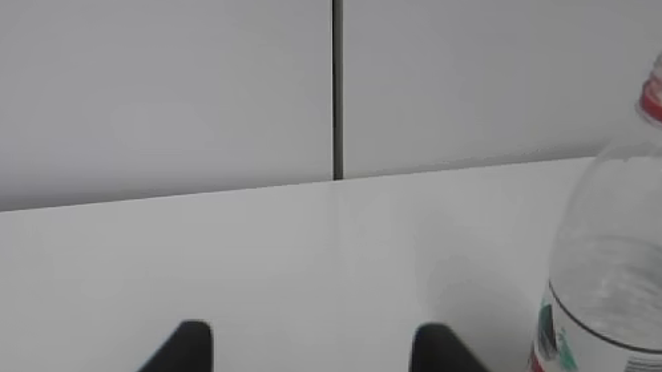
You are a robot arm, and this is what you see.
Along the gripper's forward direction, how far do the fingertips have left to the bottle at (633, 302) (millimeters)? ~99 mm.
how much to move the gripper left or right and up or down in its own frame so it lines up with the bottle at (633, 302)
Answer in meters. 0.112 m to the right, then 0.050 m down.
